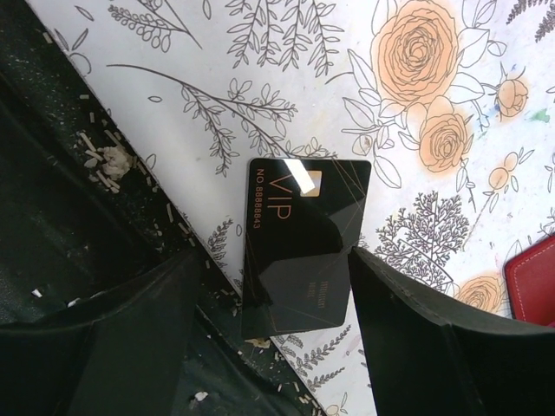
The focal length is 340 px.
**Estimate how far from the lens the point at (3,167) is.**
The distance from the camera to the point at (3,167) is 11.1 centimetres.

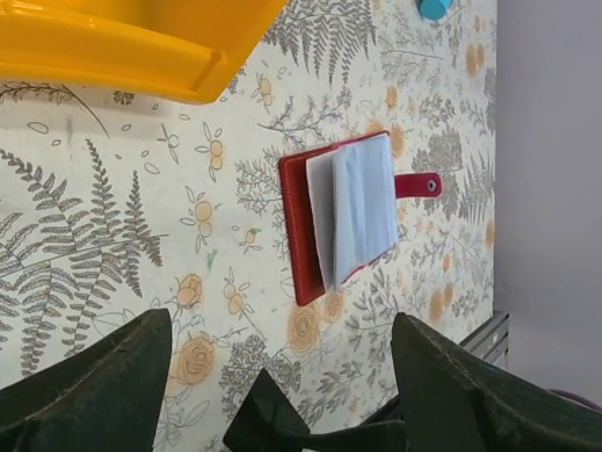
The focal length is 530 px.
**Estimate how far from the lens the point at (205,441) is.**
The distance from the camera to the point at (205,441) is 29.7 centimetres.

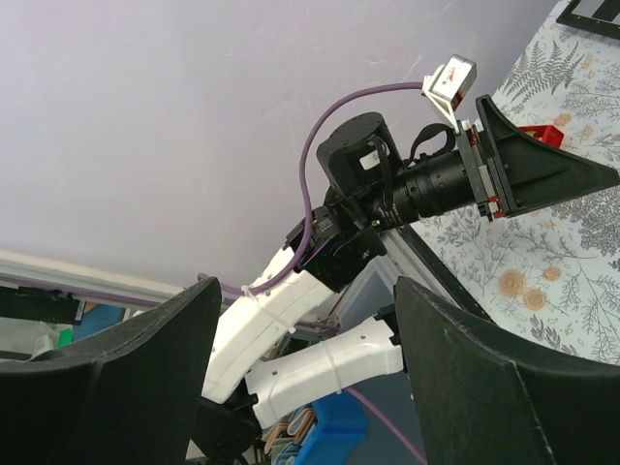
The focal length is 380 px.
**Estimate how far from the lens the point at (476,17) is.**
The distance from the camera to the point at (476,17) is 61.7 centimetres.

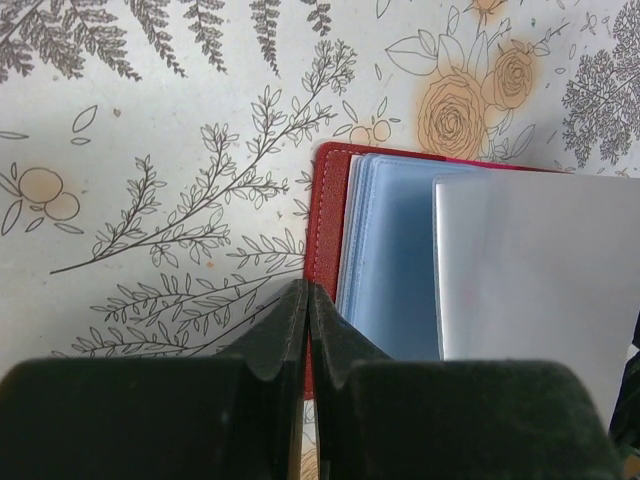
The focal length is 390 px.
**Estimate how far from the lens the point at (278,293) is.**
The distance from the camera to the point at (278,293) is 14.9 centimetres.

